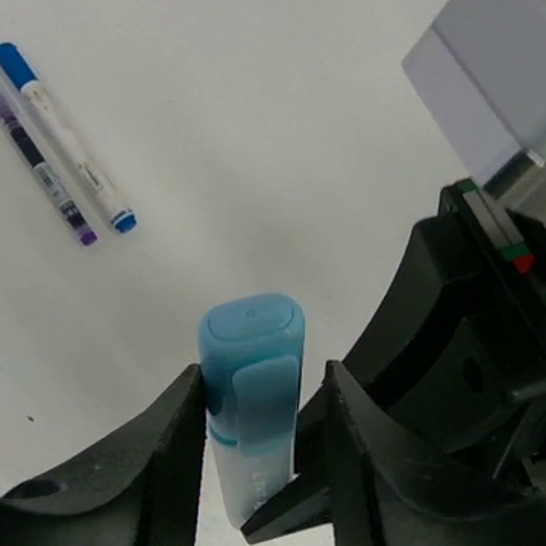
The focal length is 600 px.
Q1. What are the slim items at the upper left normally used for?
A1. They're used for writing or drawing.

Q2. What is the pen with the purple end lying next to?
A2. a white marker with a blue cap

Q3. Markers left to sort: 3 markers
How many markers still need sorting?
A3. There are 3 markers left to sort.

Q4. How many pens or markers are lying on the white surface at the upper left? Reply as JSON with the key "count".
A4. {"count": 2}

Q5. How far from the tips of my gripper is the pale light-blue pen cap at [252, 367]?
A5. 0.023 m.

